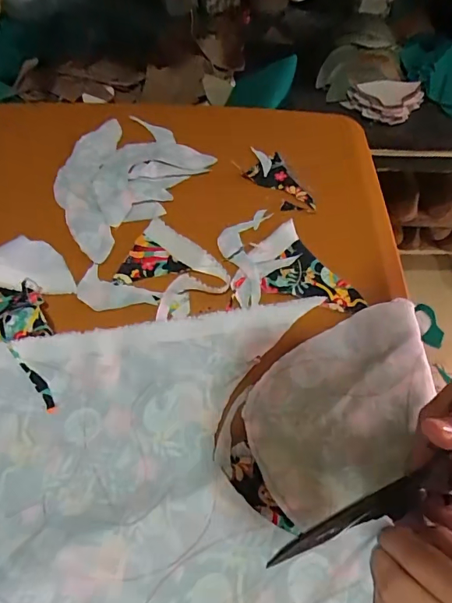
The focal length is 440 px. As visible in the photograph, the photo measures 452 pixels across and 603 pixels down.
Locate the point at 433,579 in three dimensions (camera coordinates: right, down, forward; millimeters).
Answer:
(103, 138, 219)

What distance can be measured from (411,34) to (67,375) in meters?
0.768

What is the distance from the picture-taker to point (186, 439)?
0.313m

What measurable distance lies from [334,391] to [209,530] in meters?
0.130

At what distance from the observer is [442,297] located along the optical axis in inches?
46.91

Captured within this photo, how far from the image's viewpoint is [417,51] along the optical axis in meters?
0.679

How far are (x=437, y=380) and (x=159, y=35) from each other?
94.9 cm

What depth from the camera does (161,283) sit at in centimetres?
38.1

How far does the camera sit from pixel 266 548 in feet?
0.872

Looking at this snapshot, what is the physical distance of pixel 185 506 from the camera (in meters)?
0.272

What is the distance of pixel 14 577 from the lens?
258mm

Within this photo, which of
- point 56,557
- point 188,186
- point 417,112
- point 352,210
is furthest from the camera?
point 352,210

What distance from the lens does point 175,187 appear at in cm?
44.1

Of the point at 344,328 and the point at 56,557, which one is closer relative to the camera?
the point at 56,557

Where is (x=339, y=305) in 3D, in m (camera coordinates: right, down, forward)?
(0.094, 0.003, 0.369)

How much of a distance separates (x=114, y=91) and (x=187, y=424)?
55.3cm

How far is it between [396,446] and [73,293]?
280 millimetres

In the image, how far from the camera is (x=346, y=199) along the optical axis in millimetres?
713

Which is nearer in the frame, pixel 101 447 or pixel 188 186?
pixel 101 447

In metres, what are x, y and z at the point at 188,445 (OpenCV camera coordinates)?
(-0.026, 0.101, 0.311)

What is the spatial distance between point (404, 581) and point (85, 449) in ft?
0.689

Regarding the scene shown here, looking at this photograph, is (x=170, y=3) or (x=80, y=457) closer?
(x=80, y=457)

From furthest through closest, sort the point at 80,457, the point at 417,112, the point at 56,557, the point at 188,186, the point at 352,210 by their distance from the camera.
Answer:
the point at 352,210, the point at 417,112, the point at 188,186, the point at 80,457, the point at 56,557
